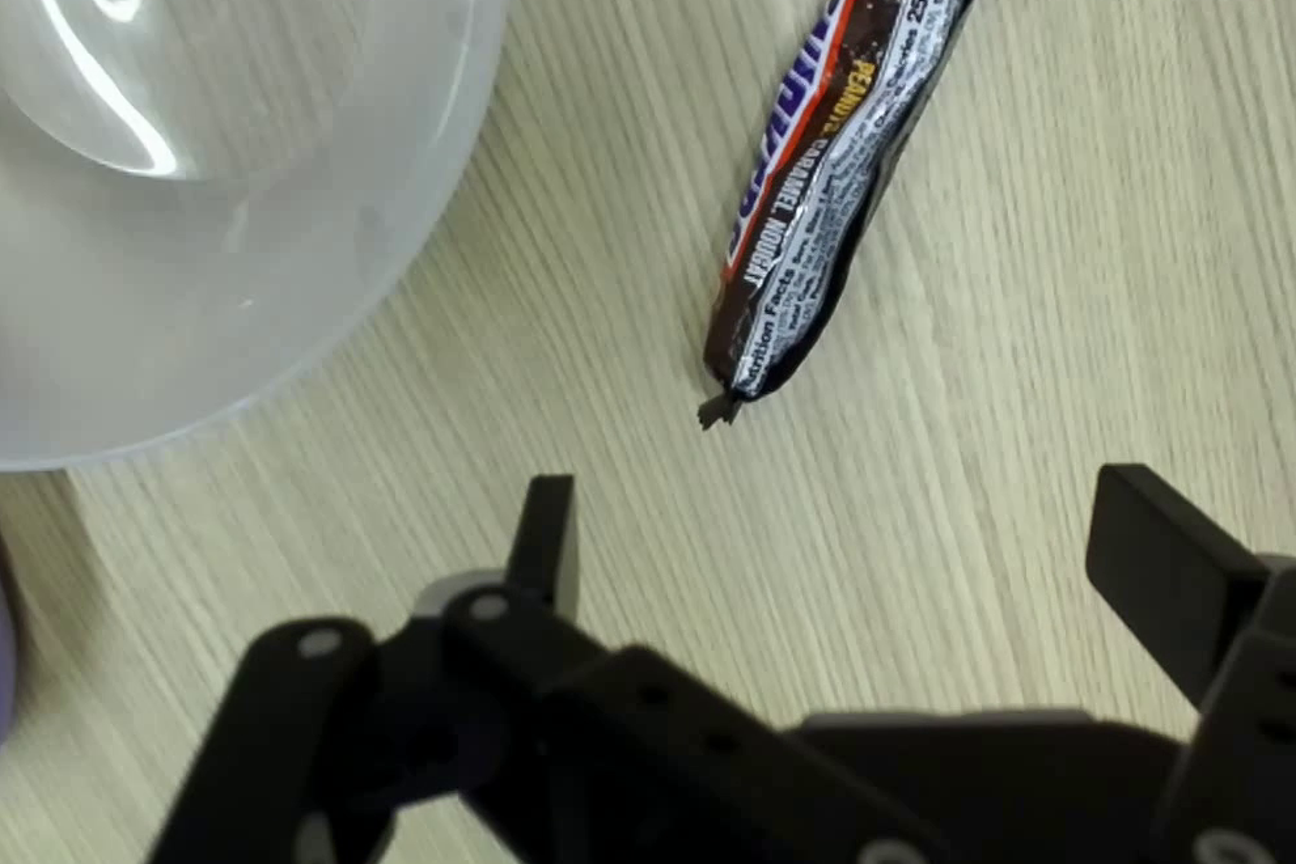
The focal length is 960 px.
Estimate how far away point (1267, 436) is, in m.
0.276
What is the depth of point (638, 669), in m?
0.093
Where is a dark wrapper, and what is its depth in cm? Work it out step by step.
Position in the image: (818, 189)
Opposite edges: (761, 141), (882, 196)
Size in pixels = √((882 - 761)² + (196 - 141)²) = 133 px
Actual size ≈ 3.3 cm
Distance from the camera = focal length × actual size / size in pixels = 960 × 3.3 / 133 = 23.8 cm
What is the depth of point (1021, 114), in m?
0.250
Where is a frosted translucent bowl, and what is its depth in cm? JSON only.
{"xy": [240, 369], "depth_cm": 19.3}
